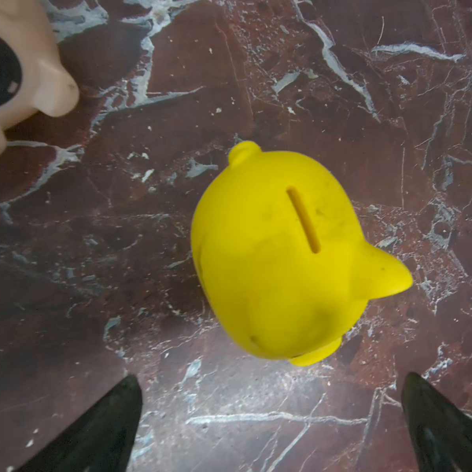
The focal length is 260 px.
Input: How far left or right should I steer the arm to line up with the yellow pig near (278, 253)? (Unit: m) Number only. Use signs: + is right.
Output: 0.004
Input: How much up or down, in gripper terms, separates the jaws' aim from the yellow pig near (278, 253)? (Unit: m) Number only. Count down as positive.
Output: -0.027
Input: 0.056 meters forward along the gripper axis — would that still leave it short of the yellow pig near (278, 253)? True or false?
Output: false
